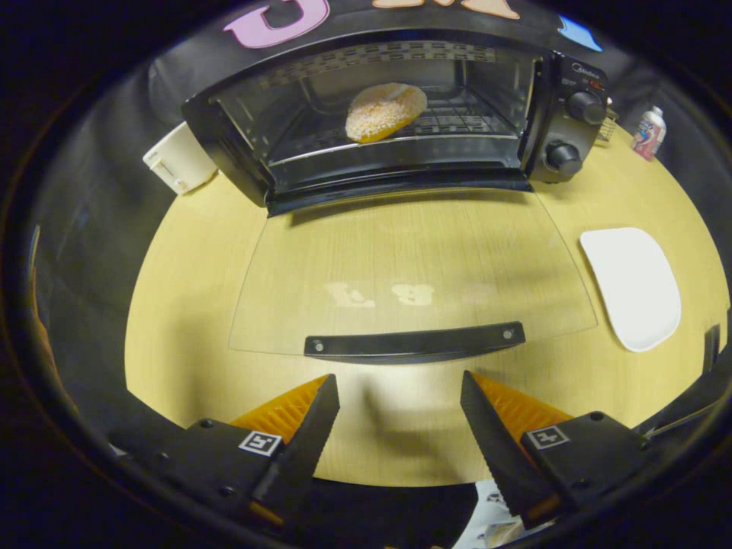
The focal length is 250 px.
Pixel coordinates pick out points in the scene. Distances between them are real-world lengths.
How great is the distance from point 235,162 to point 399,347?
221 millimetres

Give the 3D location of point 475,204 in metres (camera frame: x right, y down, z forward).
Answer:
(0.108, -0.083, 0.226)

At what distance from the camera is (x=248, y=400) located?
173 millimetres

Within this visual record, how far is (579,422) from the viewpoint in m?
0.050

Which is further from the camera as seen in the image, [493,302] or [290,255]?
[290,255]

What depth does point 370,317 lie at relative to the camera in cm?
19.0

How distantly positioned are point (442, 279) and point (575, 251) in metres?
0.141

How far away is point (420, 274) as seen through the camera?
7.90 inches

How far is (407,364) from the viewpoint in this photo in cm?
16.4

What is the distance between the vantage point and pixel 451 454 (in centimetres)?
12.0

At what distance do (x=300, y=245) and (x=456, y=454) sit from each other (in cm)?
24.9

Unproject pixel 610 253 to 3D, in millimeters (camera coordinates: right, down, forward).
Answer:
(236, -28, 156)

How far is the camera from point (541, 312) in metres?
0.159

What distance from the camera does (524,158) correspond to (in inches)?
6.90

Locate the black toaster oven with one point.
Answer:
(563,107)

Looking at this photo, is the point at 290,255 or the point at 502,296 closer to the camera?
the point at 502,296

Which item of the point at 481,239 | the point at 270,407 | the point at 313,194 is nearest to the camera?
the point at 270,407

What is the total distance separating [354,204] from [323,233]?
0.050 metres

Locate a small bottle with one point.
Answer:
[649, 132]

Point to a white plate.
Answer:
[632, 286]
